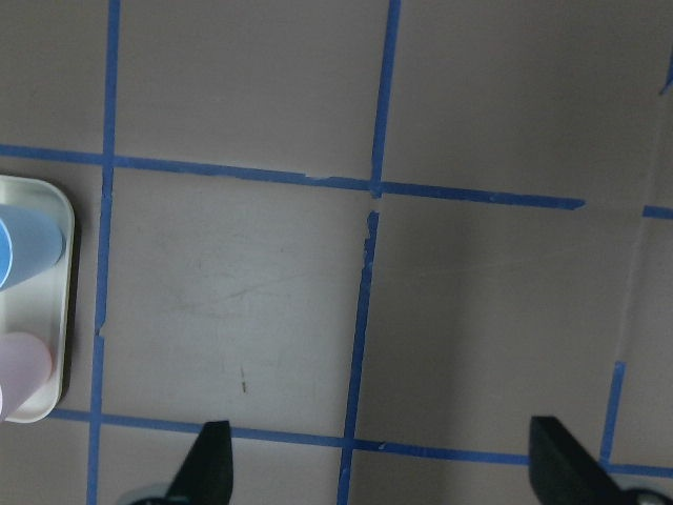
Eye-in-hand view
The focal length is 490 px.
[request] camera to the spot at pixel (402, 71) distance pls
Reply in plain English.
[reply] From the lens, the spot at pixel (402, 71) is about 45.3 cm away.
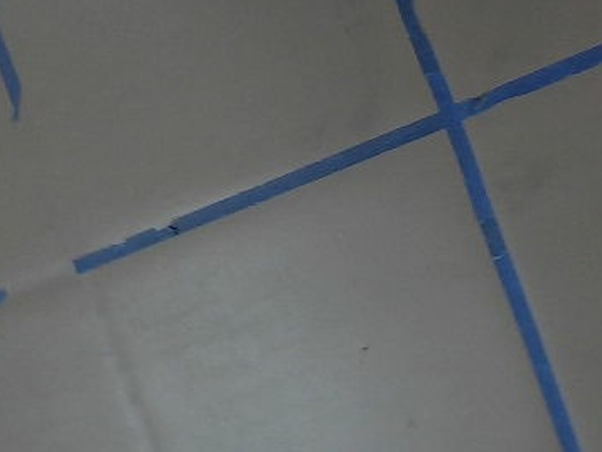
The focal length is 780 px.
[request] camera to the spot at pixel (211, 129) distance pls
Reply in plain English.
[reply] From the lens, the spot at pixel (211, 129) is about 47.0 cm away.
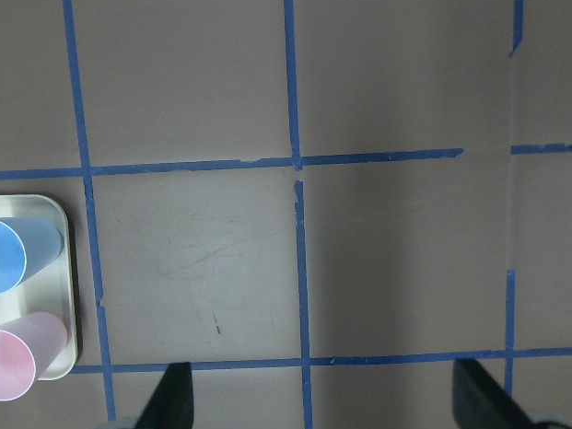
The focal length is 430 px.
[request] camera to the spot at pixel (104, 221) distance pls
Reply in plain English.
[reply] From the lens, the spot at pixel (104, 221) is about 49.2 cm away.
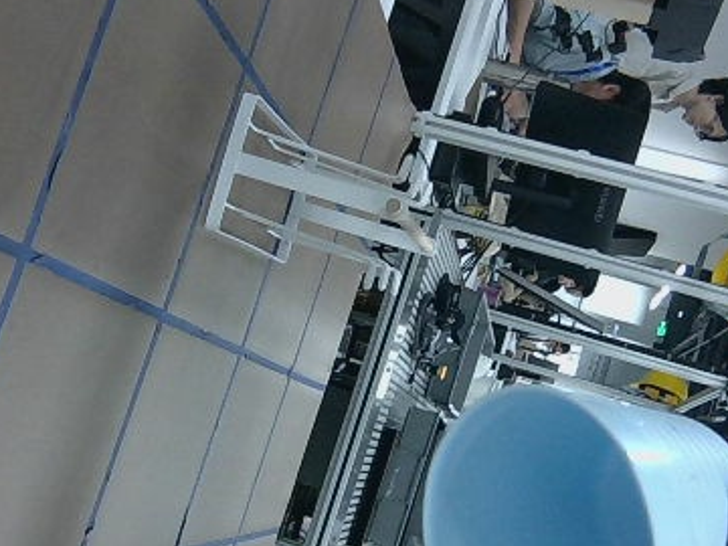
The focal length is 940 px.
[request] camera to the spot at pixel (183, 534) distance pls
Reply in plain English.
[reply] From the lens, the spot at pixel (183, 534) is about 105.4 cm away.
